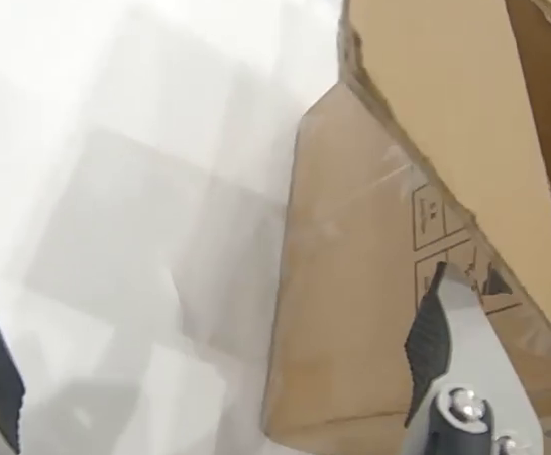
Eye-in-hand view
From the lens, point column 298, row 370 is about 25.3 centimeters away.
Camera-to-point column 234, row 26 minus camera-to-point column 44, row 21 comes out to 10.5 centimeters.
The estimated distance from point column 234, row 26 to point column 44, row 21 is 15.4 centimeters.
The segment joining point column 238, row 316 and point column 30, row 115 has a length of 16.3 centimeters.
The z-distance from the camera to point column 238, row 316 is 27.9 centimeters.
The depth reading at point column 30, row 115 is 24.9 centimeters.
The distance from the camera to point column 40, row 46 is 27.1 centimeters.
